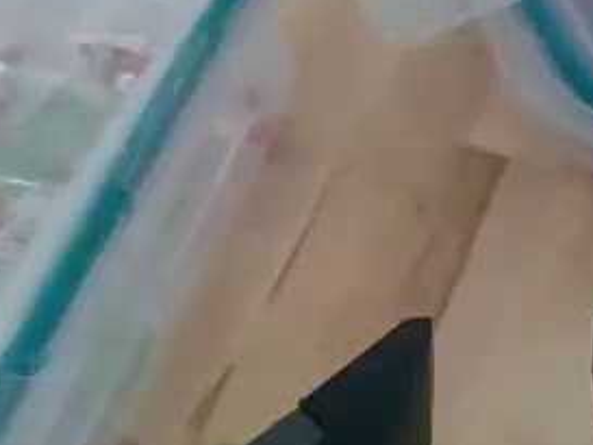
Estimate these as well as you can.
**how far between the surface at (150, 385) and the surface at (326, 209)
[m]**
~0.083m

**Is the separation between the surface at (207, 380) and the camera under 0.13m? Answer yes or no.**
No

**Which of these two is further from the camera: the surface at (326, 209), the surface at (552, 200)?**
The surface at (326, 209)

